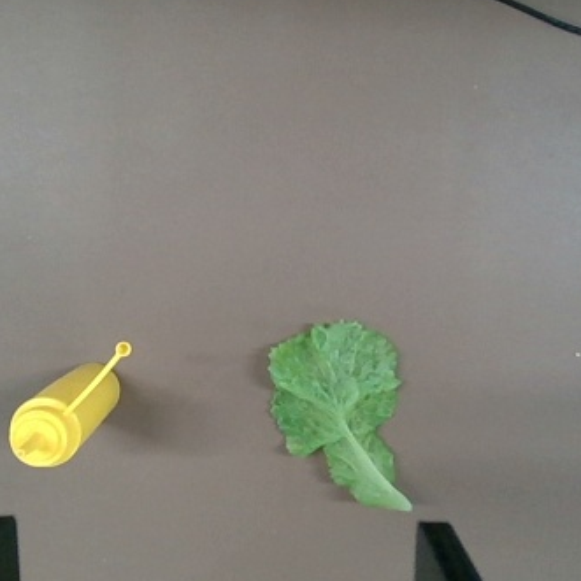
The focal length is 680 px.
Query: If this photo were flipped vertically, top to bottom, would the yellow squeeze bottle at <64, 418> be on the left or right side of the green lettuce leaf?
Result: left
Query: Cutting a strip off one side of this photo to lose the yellow squeeze bottle at <64, 418> but keep the green lettuce leaf, which side should I cut, left or right?
Result: left
